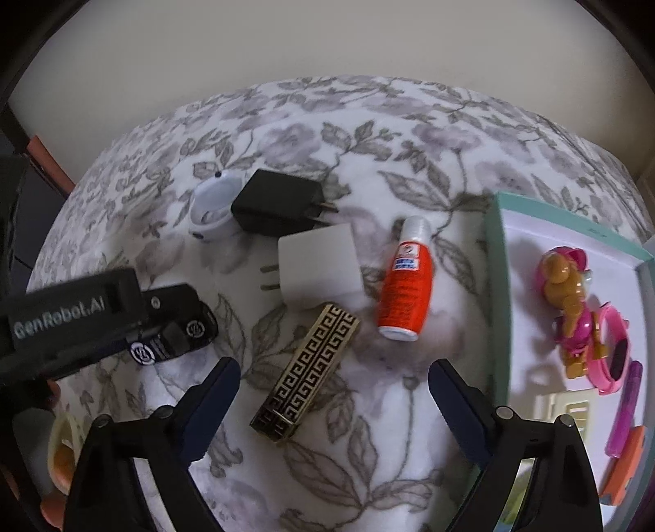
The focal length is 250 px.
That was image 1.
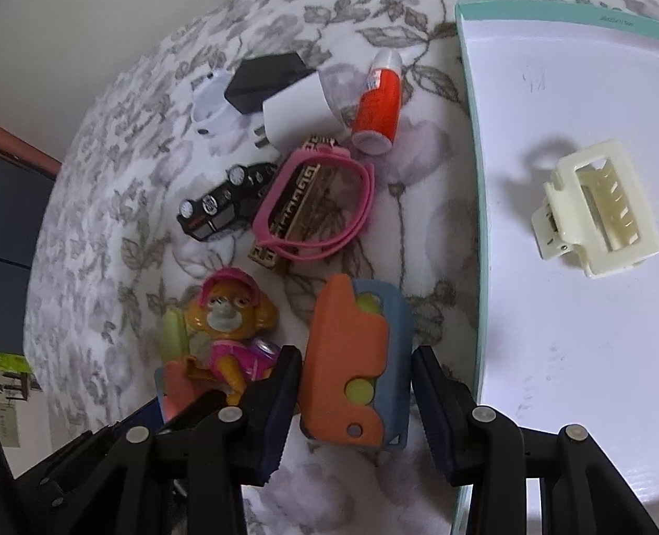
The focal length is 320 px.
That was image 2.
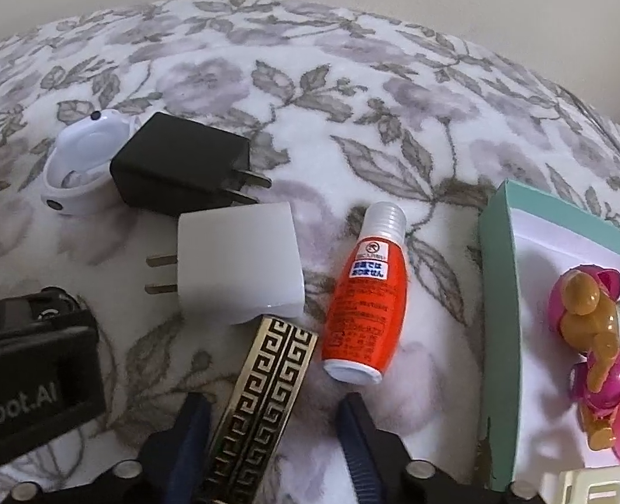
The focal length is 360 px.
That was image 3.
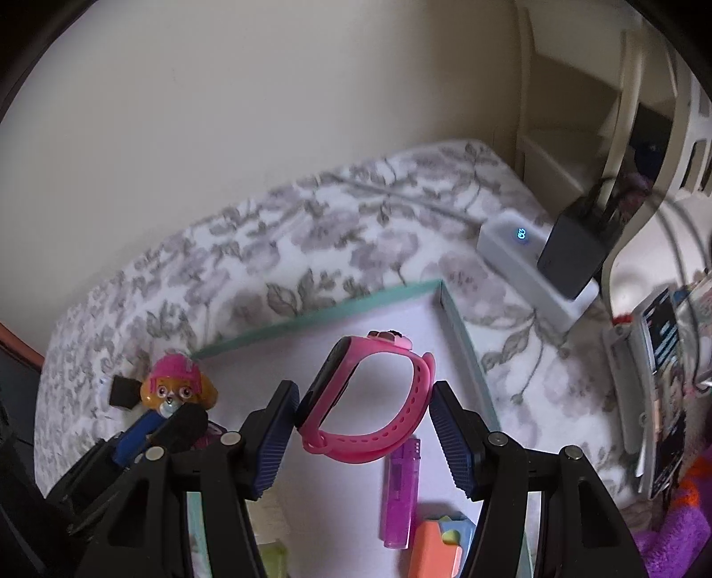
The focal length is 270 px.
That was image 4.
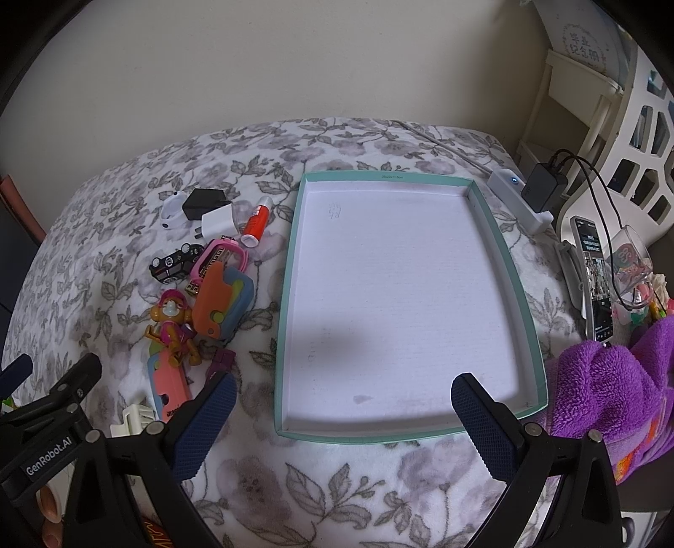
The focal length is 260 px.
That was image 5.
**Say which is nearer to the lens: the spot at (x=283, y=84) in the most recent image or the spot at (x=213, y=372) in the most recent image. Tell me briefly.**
the spot at (x=213, y=372) in the most recent image

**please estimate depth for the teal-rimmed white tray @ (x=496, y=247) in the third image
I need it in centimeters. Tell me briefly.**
The camera is 14.1 cm from the teal-rimmed white tray @ (x=496, y=247) in the third image.

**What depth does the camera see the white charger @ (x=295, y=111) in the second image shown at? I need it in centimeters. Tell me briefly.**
17.2 cm, roughly.

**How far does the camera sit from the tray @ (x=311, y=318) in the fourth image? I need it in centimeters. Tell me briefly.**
Approximately 21.0 cm.

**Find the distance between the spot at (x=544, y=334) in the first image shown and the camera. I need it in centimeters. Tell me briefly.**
Roughly 11.6 cm from the viewpoint.

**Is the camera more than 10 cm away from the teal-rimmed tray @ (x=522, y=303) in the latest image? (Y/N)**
Y

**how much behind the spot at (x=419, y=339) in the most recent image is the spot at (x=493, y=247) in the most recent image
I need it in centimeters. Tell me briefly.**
That's about 3.9 cm.

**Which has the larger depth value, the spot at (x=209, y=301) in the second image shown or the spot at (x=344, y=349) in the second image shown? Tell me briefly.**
I'd go with the spot at (x=209, y=301) in the second image shown.

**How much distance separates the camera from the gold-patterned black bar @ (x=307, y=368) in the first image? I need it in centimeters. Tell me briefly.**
That's 12.1 cm.

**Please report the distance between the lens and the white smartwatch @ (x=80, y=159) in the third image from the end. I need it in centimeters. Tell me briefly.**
I'd say 16.3 cm.

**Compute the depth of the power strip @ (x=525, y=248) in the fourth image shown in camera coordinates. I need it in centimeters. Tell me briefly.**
The camera is 19.3 cm from the power strip @ (x=525, y=248) in the fourth image shown.

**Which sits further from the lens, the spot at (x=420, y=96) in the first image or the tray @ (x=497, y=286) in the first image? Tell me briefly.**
The spot at (x=420, y=96) in the first image is further.

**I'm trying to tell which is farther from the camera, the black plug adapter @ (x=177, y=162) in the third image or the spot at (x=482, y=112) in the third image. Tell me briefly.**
the spot at (x=482, y=112) in the third image

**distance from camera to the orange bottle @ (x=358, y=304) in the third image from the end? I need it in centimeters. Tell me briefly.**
12.1 cm or so.

